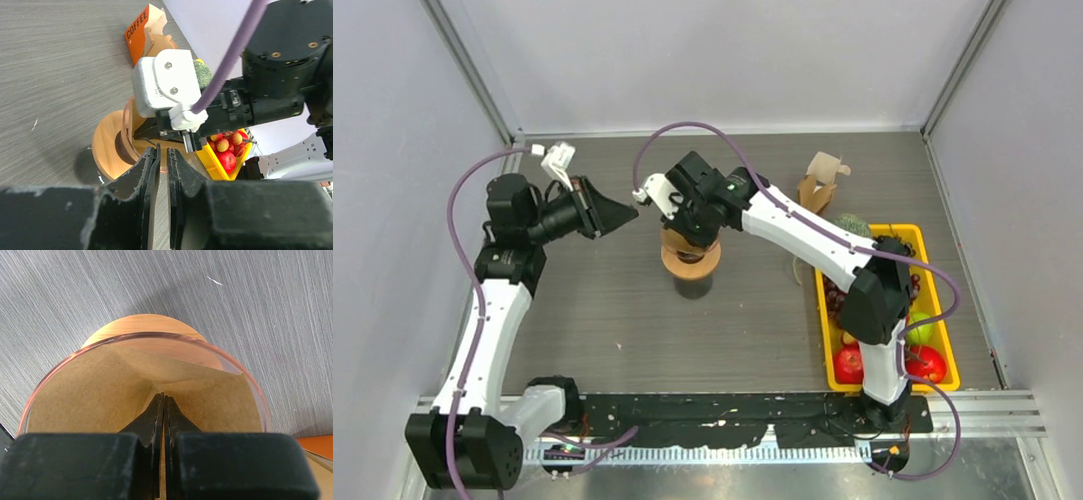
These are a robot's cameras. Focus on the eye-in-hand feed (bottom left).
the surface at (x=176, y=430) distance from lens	8.2 cm
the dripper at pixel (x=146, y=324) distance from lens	14.1 cm
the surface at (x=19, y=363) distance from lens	27.9 cm
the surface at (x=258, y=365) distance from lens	31.6 cm
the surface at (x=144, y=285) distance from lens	26.3 cm
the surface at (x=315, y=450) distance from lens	33.2 cm
